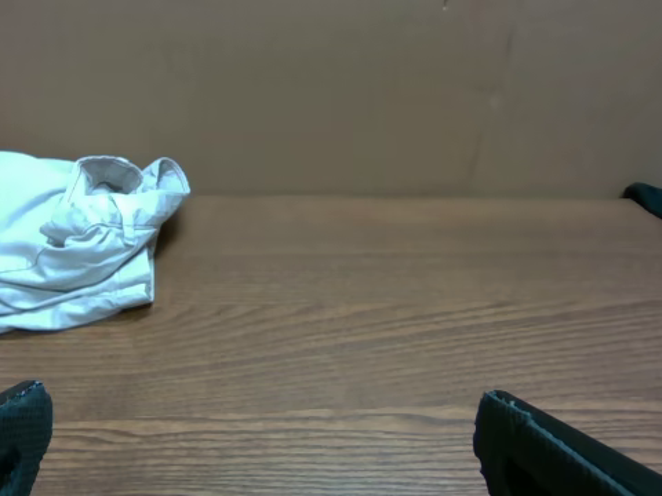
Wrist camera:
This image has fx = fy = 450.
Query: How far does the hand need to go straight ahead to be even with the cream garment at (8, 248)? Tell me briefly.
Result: Roughly 0.271 meters ahead of the tips.
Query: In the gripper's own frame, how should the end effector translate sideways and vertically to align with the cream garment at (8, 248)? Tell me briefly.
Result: Move the gripper 0.220 meters left and 0.095 meters down.
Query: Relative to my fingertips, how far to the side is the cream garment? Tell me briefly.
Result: It's 0.220 meters left.
